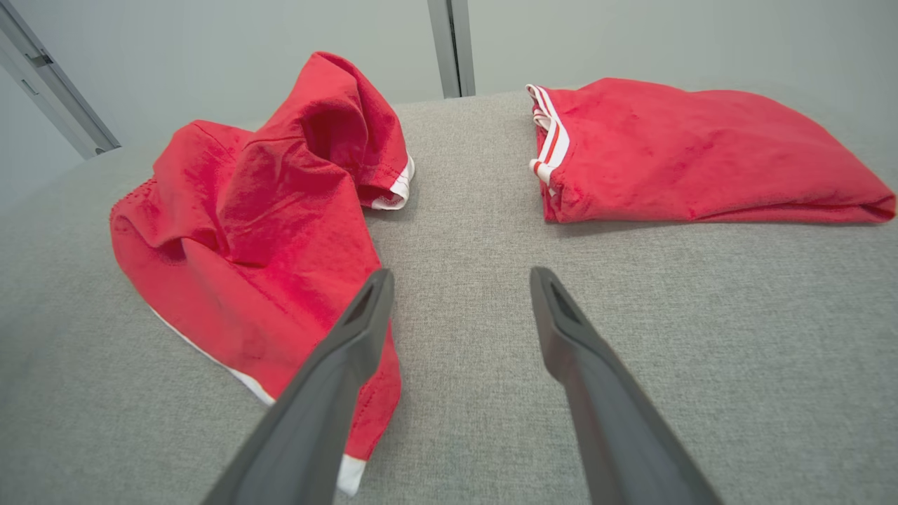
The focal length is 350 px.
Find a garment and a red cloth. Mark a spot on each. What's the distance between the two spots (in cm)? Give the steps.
Garment: at (244, 247), depth ~ 23.1 cm
Red cloth: at (659, 153), depth ~ 22.8 cm
Offset across the image ~ 28.4 cm
Depth offset = 23.1 - 22.8 = 0.3 cm
Straight-line distance = sqrt(offset across the image**2 + depth offset**2) = sqrt(28.4**2 + 0.3**2) = 28.4 cm
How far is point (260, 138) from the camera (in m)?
0.203
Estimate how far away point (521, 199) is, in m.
0.258
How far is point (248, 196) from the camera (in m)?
0.218
